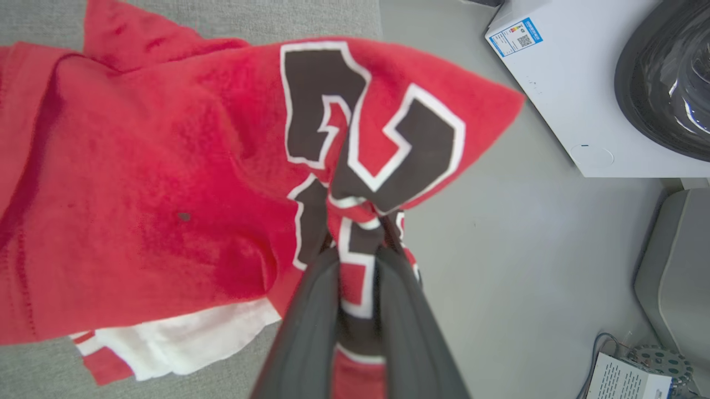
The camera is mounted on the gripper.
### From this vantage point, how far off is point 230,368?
Point 230,368 lies at roughly 17.2 cm from the camera.

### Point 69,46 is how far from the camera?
From the viewpoint of this photo, point 69,46 is 12.6 cm away.

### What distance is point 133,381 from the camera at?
The range from the camera to point 133,381 is 14.8 cm.

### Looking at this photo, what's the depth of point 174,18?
The distance between the lens and point 174,18 is 14.6 cm.

